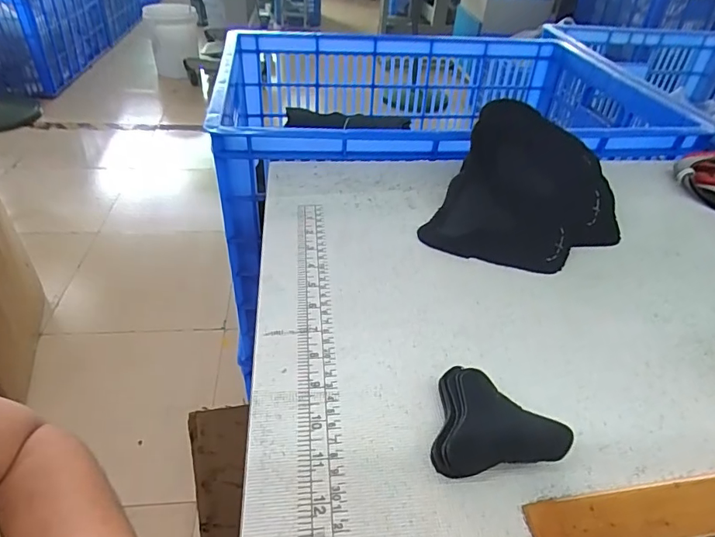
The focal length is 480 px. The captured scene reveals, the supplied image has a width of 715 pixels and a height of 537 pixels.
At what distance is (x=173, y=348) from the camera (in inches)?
53.43

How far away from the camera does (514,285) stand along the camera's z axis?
416 millimetres

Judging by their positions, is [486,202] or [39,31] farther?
[39,31]

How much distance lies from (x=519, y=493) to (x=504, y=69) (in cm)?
103.9

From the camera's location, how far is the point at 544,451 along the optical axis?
0.889 ft

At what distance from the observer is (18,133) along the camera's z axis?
2.234 meters

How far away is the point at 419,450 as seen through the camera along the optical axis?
0.288 m

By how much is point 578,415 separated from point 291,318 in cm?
20.9

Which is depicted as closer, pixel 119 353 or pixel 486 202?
pixel 486 202

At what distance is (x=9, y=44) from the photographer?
223.3 cm

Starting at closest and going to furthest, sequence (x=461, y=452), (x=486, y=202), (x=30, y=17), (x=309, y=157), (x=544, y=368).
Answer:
(x=461, y=452)
(x=544, y=368)
(x=486, y=202)
(x=309, y=157)
(x=30, y=17)

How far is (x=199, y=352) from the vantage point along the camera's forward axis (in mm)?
1360

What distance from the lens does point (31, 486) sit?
0.254 metres

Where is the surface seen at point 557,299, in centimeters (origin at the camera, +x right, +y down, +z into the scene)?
(16.8, 2.6, 40.5)

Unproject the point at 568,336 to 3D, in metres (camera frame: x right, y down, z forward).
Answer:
(0.161, 0.052, 0.369)

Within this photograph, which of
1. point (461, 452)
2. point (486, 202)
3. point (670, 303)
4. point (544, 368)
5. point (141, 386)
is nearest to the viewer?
point (461, 452)

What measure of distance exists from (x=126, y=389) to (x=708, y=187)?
1371 mm

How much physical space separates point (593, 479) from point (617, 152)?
537mm

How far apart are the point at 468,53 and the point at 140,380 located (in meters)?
1.191

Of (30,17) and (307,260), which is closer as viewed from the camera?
(307,260)

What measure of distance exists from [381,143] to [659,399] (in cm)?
39.6

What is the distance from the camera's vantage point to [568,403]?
32.1cm

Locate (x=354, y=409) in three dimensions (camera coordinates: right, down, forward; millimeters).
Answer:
(-2, 90, 309)
